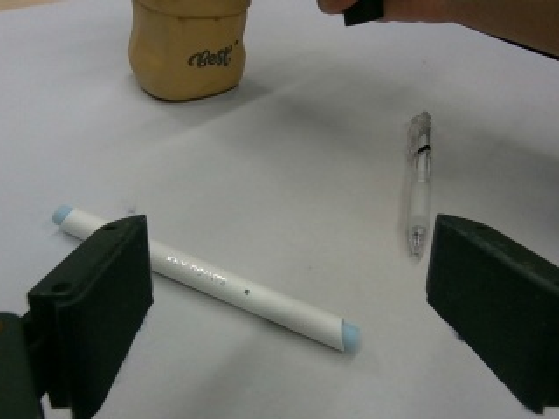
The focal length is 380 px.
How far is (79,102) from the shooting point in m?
0.250

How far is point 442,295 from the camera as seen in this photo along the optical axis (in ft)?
0.313

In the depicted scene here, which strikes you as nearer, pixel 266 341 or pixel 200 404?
pixel 200 404

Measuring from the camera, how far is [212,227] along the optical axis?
19.4 centimetres

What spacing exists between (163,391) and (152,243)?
0.207 feet

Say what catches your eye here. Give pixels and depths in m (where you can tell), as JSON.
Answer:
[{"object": "white pen", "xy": [205, 278], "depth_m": 0.162}, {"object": "clear pen", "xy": [420, 178]}]

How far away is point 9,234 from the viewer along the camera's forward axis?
0.170m

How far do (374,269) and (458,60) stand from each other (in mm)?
321

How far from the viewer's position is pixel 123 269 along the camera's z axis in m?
0.078

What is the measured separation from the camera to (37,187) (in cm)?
19.2

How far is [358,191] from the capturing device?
0.234 m

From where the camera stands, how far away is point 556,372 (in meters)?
0.069

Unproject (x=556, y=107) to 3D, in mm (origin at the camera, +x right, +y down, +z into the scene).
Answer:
(260, -96, 367)

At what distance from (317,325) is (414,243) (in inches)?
3.19

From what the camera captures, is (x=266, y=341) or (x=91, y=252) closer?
(x=91, y=252)

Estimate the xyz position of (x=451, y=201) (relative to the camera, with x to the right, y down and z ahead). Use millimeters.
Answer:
(107, -5, 242)

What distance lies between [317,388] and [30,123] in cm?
22.4

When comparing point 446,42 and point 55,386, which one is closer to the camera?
point 55,386
